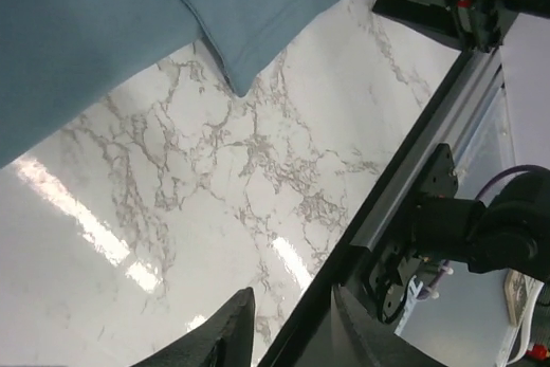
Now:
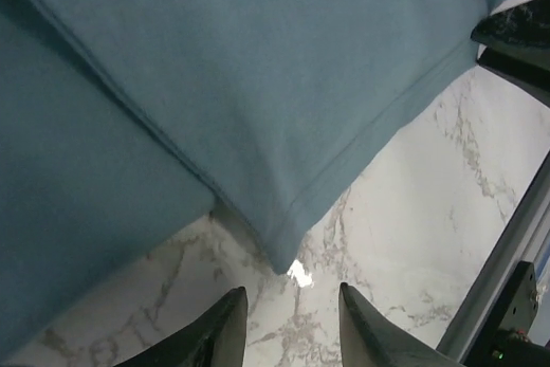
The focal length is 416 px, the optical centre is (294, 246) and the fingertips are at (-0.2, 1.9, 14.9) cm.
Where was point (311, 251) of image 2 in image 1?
[262, 90]
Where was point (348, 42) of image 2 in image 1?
out of view
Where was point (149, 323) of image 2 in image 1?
[163, 111]
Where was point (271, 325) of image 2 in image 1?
[238, 136]
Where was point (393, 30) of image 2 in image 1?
out of view
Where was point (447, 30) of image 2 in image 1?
out of view
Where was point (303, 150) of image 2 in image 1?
[247, 5]
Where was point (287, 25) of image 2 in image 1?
out of view
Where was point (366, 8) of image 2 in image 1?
out of view
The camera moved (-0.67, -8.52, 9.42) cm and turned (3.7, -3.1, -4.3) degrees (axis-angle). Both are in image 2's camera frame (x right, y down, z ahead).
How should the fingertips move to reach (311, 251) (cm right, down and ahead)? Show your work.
In image 1: (262, 90)
Lens distortion: small
Corrected for the turn = (262, 90) rotated by (-3.7, 3.1, 4.3) degrees = (296, 119)
Shift in y = 119 - 251 = -132 px
Pixels from centre = 119 - 246 = -127 px
Depth = (focal length * move down - pixels from centre * move ahead) / shift = (416 * (-8.52) - (-127) * 9.42) / (-132) = (-3544.32 - (-1196.34)) / (-132) = -2347.98 / (-132) = 17.8 cm
Right of the camera = (x - centre x) * depth / focal length = (311 - 294) * 17.8 / 416 = 0.7 cm
Down from the camera = (y - centre y) * depth / focal length = (251 - 246) * 17.8 / 416 = 0.2 cm
Offset = (right, down, depth) - fingertips = (0.7, 0.2, 17.8) - (-0.2, 1.9, 14.9) = (0.9, -1.7, 2.9) cm
Between the fingers? no
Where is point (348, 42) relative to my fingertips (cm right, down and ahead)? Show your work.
In image 1: out of view, so can't triangulate
Estimated depth ~ 14.9 cm
Right of the camera = (x - centre x) * depth / focal length = (348 - 294) * 14.9 / 416 = 1.9 cm
Down from the camera = (y - centre y) * depth / focal length = (42 - 246) * 14.9 / 416 = -7.3 cm
Offset = (right, down, depth) - fingertips = (1.9, -7.3, 14.9) - (-0.2, 1.9, 14.9) = (2.1, -9.2, 0.0) cm
Between the fingers? no
